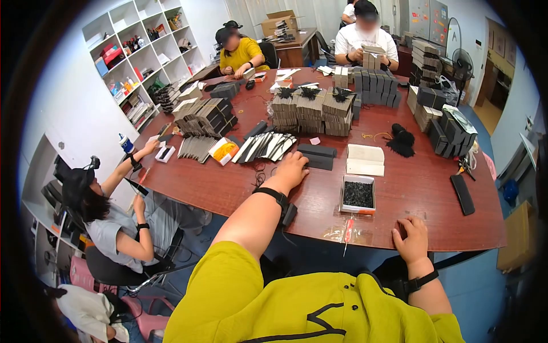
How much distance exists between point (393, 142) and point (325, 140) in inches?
11.02

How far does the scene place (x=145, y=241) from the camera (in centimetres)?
56.1

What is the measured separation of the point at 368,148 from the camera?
0.568 m

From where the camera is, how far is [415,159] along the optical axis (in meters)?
0.537

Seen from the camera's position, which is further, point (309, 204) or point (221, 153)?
point (221, 153)

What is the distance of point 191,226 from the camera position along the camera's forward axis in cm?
109.2

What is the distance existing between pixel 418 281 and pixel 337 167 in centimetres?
44.5

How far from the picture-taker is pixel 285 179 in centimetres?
47.7

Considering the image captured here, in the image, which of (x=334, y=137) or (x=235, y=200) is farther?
(x=334, y=137)

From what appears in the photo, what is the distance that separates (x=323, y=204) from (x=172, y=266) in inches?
36.31

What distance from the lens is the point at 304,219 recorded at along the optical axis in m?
0.489

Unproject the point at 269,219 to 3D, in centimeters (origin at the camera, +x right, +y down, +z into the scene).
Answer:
(-3.3, 9.5, 39.6)

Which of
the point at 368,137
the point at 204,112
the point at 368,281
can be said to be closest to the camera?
the point at 368,281

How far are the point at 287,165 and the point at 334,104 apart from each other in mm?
275

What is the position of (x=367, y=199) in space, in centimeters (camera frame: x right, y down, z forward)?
(24.8, 6.2, 47.9)

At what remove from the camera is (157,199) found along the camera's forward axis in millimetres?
867

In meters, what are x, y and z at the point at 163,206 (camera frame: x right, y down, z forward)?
(-0.723, 0.168, 0.871)

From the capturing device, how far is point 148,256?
0.546 m

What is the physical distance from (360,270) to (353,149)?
0.825 m

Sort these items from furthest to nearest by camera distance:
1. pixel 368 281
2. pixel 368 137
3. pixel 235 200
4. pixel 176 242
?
pixel 176 242 → pixel 368 137 → pixel 235 200 → pixel 368 281

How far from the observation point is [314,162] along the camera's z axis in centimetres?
59.4

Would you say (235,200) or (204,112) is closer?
(235,200)

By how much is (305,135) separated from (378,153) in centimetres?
29.7
